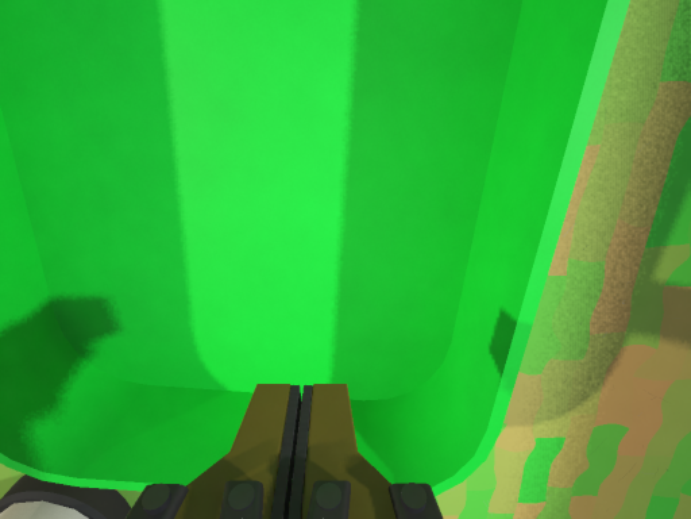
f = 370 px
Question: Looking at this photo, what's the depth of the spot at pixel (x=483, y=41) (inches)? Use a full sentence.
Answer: The spot at pixel (x=483, y=41) lies at roughly 6.1 in from the camera.

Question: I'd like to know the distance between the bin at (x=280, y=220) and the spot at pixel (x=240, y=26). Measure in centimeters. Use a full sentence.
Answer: The bin at (x=280, y=220) and the spot at pixel (x=240, y=26) sit about 8.4 cm from each other.

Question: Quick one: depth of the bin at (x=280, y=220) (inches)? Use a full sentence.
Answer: Measured from the camera, the bin at (x=280, y=220) is 7.4 in away.

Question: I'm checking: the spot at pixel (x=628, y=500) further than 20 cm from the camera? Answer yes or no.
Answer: yes

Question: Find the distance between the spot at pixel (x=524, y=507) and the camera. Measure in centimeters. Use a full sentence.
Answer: The spot at pixel (x=524, y=507) is at a depth of 26.6 cm.

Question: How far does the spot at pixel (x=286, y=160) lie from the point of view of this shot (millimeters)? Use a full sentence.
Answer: Looking through the camera, the spot at pixel (x=286, y=160) is about 176 mm away.

